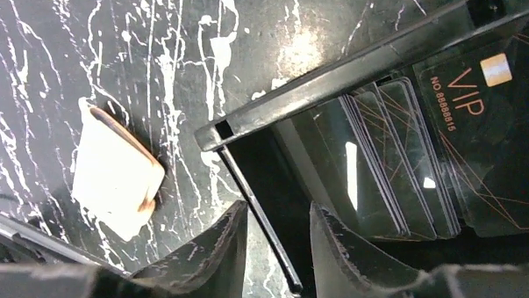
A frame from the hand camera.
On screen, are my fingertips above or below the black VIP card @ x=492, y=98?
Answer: below
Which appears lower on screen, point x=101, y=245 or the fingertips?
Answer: point x=101, y=245
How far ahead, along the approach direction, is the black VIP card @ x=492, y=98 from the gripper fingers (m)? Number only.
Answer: 0.030
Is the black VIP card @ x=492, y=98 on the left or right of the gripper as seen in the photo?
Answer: right
